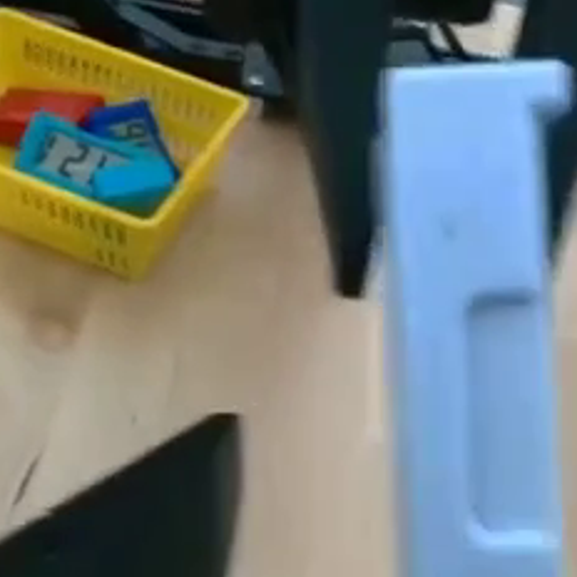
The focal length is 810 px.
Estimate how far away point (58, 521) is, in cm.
7.4
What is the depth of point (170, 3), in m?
0.551
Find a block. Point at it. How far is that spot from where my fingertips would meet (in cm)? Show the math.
Where the fingertips would meet: at (458, 450), depth ≈ 10.9 cm
Block: at (473, 317), depth ≈ 7.4 cm
Ahead = object depth - fingertip depth = 7.4 - 10.9 = -3.5 cm
Right of the fingertips ≈ -0.2 cm
Down from the fingertips ≈ -1.8 cm
Total distance = sqrt(ahead^2 + right^2 + down^2) = sqrt((-3.5)^2 + (-0.2)^2 + (-1.8)^2) = 3.9 cm
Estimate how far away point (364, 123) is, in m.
0.108
